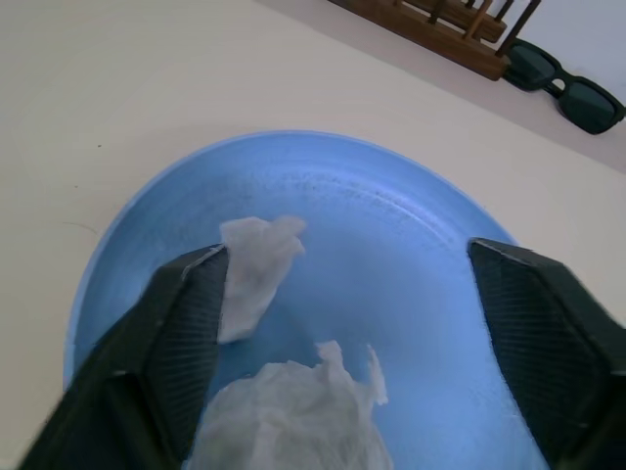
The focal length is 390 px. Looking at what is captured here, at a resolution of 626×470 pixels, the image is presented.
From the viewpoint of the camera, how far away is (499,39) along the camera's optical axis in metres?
0.48

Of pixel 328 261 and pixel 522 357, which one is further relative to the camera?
pixel 328 261

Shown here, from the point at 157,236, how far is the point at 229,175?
4.5 cm

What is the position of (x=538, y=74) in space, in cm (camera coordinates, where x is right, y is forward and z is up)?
(25.7, 43.4, 17.5)

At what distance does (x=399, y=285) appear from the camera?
190mm

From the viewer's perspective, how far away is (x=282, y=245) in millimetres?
166

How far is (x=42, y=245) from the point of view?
14.9 centimetres

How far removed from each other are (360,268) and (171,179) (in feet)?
0.31

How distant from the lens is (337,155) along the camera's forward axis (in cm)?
20.2

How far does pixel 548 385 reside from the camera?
0.225 feet

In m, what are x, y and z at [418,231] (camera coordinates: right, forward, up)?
(0.058, 0.209, 0.000)

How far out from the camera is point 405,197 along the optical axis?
209mm

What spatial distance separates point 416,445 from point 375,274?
0.248ft

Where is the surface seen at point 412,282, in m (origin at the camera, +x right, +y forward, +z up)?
(0.051, 0.193, -0.025)

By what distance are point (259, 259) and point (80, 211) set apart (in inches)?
3.28

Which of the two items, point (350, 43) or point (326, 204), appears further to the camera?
point (350, 43)

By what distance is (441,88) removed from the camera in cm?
36.5

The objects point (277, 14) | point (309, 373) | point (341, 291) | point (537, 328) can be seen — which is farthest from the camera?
point (277, 14)

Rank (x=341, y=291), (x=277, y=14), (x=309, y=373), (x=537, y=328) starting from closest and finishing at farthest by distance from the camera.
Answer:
(x=537, y=328) < (x=309, y=373) < (x=341, y=291) < (x=277, y=14)

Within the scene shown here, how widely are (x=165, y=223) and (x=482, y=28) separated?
462mm

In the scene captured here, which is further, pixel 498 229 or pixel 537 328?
pixel 498 229

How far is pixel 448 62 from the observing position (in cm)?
41.4

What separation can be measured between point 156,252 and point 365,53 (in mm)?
295
